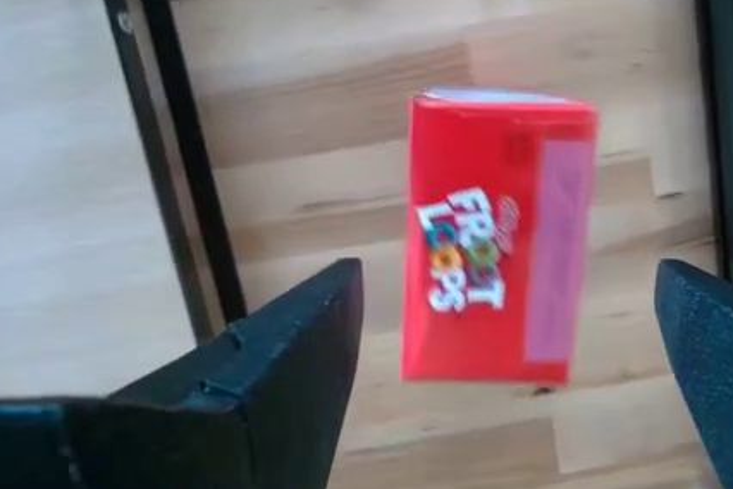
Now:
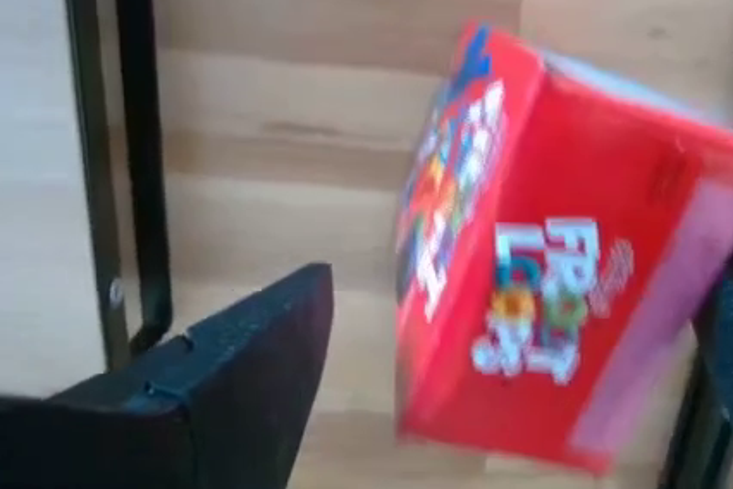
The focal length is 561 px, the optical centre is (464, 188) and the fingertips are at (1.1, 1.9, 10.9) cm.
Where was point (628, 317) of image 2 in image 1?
[529, 248]
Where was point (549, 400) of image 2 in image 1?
[495, 324]
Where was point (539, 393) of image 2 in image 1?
[485, 319]
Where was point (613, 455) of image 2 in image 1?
[568, 363]
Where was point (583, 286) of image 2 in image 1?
[488, 233]
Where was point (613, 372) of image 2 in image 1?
[536, 293]
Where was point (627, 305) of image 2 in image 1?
[524, 240]
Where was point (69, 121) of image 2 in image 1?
[159, 234]
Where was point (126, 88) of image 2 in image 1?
[196, 207]
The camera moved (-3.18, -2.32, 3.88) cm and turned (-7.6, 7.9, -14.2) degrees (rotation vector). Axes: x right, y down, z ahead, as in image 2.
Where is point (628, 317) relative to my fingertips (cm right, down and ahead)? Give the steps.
Match in image 1: (529, 248)
Lens distortion: small
With the camera's turn undone = (529, 248) rotated by (7.6, -7.9, 14.2) degrees = (445, 178)
Parallax in x = 445 - 628 = -183 px
Pixels from centre = 445 - 464 = -19 px
Depth = (focal length * move right - pixels from centre * move ahead) / parallax = (561 * (-3.18) - (-19) * 3.88) / (-183) = (-1783.98 - (-73.72)) / (-183) = -1710.26 / (-183) = 9.3 cm
Right of the camera = (x - centre x) * depth / focal length = (628 - 464) * 9.3 / 561 = 2.7 cm
Down from the camera = (y - centre y) * depth / focal length = (317 - 188) * 9.3 / 561 = 2.1 cm
Offset = (right, down, depth) - fingertips = (2.7, 2.1, 9.3) - (1.1, 1.9, 10.9) = (1.6, 0.2, -1.6) cm
Between the fingers? yes
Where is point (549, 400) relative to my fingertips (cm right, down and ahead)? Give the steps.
Match in image 1: (495, 324)
Lens distortion: small
With the camera's turn undone = (495, 324) rotated by (7.6, -7.9, 14.2) degrees = (394, 242)
Parallax in y = 242 - 400 = -158 px
Pixels from centre = 242 - 188 = 54 px
Depth = (focal length * move down - pixels from centre * move ahead) / parallax = (561 * (-2.32) - 54 * 3.88) / (-158) = (-1301.52 - 209.52) / (-158) = -1511.04 / (-158) = 9.6 cm
Right of the camera = (x - centre x) * depth / focal length = (549 - 464) * 9.6 / 561 = 1.5 cm
Down from the camera = (y - centre y) * depth / focal length = (400 - 188) * 9.6 / 561 = 3.6 cm
Offset = (right, down, depth) - fingertips = (1.5, 3.6, 9.6) - (1.1, 1.9, 10.9) = (0.4, 1.7, -1.3) cm
Between the fingers? maybe
